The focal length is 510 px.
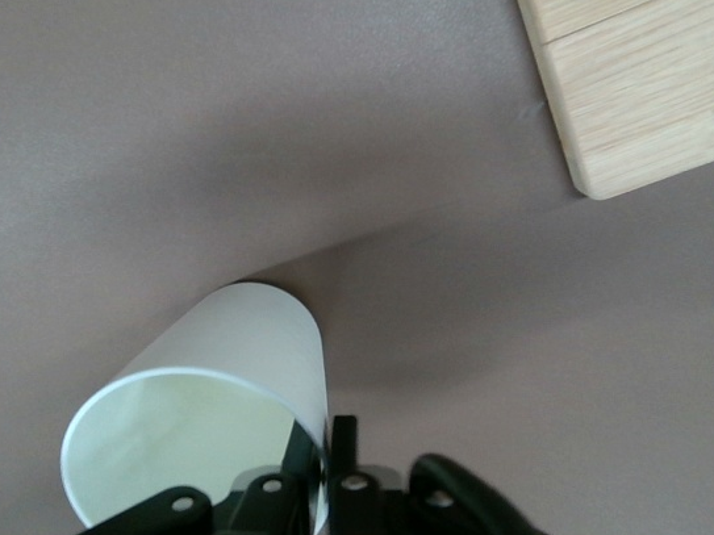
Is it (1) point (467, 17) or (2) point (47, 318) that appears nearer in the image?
(1) point (467, 17)

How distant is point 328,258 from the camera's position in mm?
204

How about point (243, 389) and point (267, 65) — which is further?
point (243, 389)

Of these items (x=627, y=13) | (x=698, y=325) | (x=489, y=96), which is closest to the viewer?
(x=627, y=13)

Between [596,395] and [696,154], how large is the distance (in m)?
0.105

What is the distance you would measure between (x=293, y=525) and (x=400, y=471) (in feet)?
0.443

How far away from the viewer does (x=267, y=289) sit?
0.204 meters

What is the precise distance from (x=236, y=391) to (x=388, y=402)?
0.216 feet

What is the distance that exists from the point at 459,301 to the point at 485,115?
0.240ft

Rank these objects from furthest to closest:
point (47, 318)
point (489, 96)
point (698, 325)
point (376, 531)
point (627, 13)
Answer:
point (47, 318) > point (698, 325) > point (489, 96) > point (627, 13) > point (376, 531)

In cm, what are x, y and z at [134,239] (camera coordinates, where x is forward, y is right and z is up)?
(20.8, -9.1, 1.1)

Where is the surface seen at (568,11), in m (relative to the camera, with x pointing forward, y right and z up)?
(0.153, 0.065, 0.079)

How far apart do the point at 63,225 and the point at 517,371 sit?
0.198 m

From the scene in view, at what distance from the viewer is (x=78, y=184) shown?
0.660ft

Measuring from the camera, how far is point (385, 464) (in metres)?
0.237

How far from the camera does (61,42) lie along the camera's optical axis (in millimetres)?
183

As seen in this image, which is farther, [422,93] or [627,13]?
[422,93]

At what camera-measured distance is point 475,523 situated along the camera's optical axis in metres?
0.101

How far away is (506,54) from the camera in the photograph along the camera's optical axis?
173 mm

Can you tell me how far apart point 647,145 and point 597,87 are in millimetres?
26

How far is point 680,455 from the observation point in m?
0.223

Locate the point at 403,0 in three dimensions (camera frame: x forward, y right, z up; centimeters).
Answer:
(16.9, 1.6, 9.0)

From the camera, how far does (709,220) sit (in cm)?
18.7
